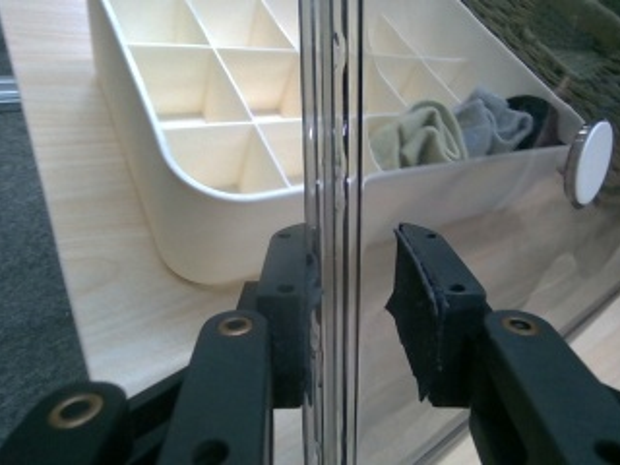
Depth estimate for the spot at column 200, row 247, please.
Maybe 17.1 cm.
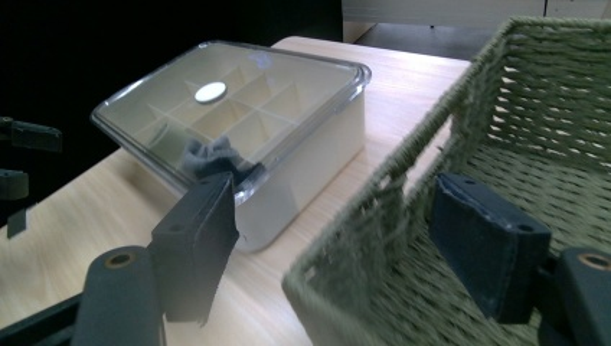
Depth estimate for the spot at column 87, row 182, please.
Maybe 41.8 cm.
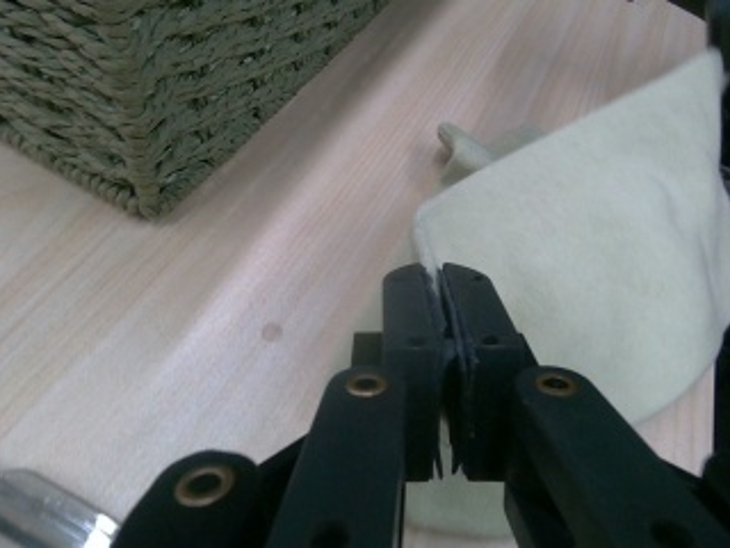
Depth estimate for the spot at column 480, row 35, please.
Maybe 27.1 cm.
